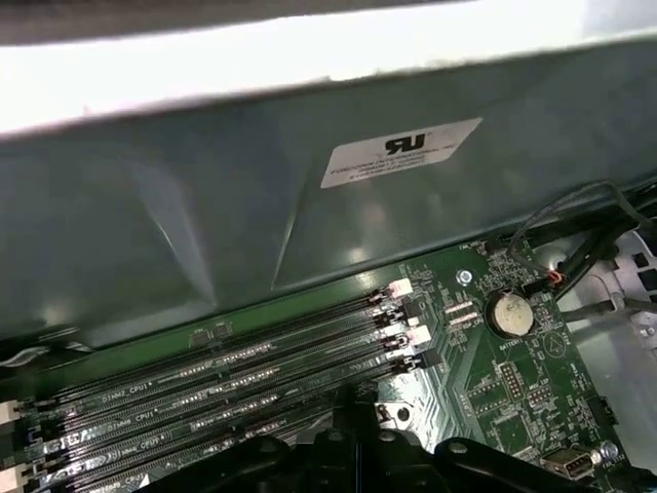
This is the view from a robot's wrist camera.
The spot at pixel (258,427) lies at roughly 16 centimeters from the camera.
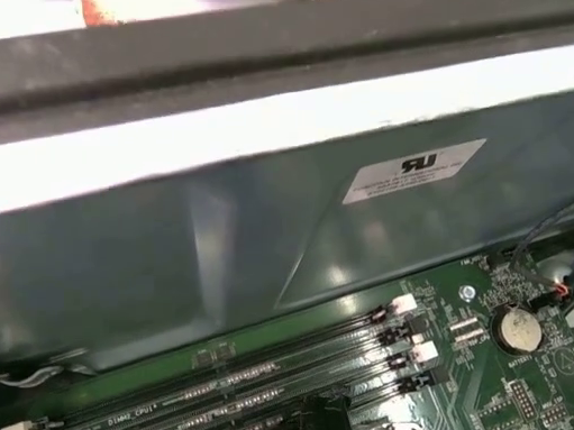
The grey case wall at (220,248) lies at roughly 10 centimeters from the camera.
